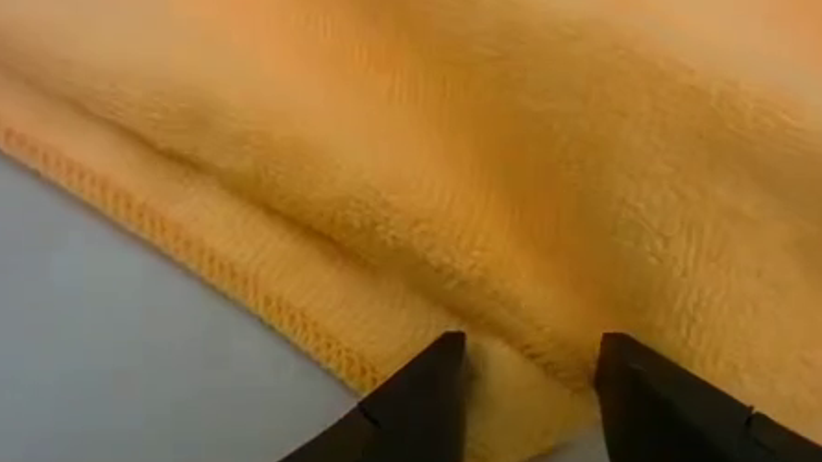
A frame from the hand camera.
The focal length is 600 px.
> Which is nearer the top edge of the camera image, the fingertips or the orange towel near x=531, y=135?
the orange towel near x=531, y=135
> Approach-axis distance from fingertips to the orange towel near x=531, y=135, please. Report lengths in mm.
17 millimeters
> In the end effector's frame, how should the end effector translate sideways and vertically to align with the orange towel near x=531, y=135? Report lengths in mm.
1 millimeter to the right, 40 millimeters up
